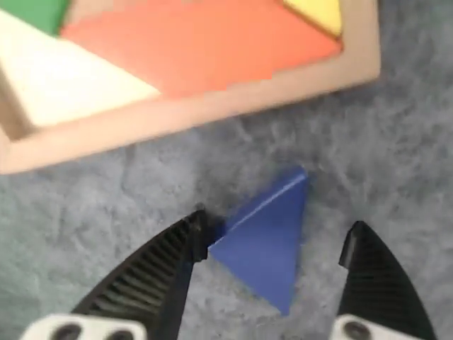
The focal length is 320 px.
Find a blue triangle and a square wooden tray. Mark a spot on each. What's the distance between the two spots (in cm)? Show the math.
Blue triangle: at (258, 248), depth ≈ 11.4 cm
Square wooden tray: at (29, 146), depth ≈ 9.9 cm
Difference across the image ≈ 8.0 cm
Depth difference = 11.4 − 9.9 = 1.5 cm
Total distance = √(difference across the image² + depth difference²) = √(8.0² + 1.5²) = 8.1 cm
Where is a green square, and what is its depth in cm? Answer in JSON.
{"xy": [44, 14], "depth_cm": 8.0}
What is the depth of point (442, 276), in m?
0.13
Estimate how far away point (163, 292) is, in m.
0.09
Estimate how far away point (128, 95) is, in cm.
9.8
